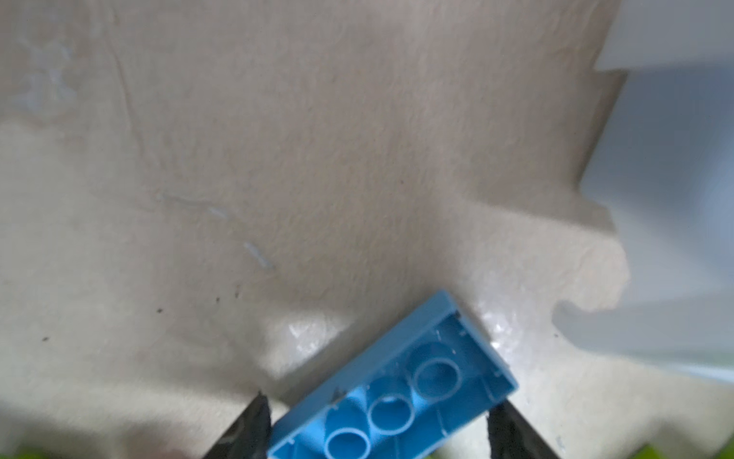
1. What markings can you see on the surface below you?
It has small dark specks and some pale scuffs and smudges.
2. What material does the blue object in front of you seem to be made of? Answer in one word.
Plastic
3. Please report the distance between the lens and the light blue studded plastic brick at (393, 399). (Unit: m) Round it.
0.09 m
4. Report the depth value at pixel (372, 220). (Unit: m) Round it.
0.08 m
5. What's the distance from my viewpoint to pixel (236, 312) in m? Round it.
0.09 m
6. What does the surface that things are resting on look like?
It is a flat, beige or greyish-tan surface that looks slightly shiny and worn.
